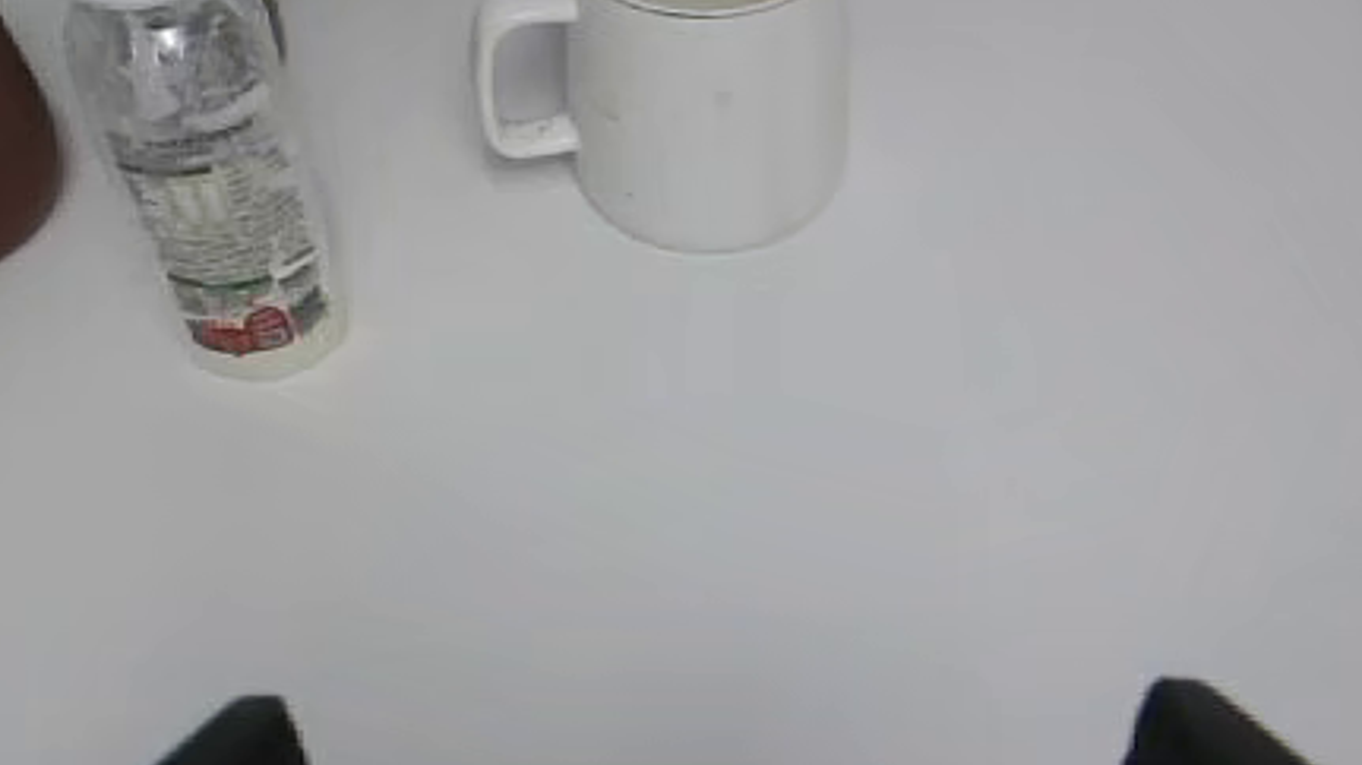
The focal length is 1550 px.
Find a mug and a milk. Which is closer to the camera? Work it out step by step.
Mug: pixel (687, 48), depth ≈ 42.7 cm
Milk: pixel (200, 121), depth ≈ 38.6 cm
Comparison: 38.6 < 42.7
Closer: milk
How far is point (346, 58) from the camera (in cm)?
53.8
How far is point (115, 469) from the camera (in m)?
0.429
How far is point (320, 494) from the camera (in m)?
0.423
